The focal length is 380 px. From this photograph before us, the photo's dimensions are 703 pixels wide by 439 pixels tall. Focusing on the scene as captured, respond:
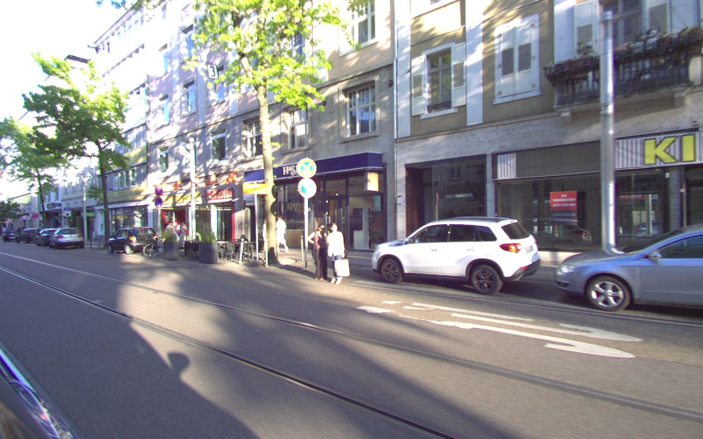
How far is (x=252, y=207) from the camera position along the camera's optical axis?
22.5 metres

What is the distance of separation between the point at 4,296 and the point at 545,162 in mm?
14260

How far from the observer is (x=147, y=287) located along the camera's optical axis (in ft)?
31.0

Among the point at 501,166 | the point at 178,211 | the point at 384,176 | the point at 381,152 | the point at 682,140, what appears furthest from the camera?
the point at 178,211

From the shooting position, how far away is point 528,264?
26.3 ft

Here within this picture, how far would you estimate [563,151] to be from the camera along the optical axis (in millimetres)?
11203

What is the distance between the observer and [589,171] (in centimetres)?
1084

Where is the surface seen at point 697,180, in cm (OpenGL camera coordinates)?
(911, 99, -1016)

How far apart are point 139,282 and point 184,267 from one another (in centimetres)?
391

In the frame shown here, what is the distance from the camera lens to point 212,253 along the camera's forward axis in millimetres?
14858

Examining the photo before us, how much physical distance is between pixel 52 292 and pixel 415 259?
336 inches

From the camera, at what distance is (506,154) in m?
12.3

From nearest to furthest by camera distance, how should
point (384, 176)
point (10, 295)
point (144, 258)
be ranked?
point (10, 295) < point (384, 176) < point (144, 258)

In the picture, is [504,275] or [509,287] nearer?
[504,275]

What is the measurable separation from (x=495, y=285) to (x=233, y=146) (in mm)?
18598

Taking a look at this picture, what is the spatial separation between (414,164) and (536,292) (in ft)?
24.7

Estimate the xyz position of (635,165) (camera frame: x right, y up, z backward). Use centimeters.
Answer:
(748, 139, -1017)

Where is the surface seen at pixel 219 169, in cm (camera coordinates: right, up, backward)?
(-823, 307, -2366)

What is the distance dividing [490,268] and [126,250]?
1980 cm

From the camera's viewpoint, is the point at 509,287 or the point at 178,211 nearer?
the point at 509,287

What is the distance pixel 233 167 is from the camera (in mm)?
22709

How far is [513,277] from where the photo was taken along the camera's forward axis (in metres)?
8.05
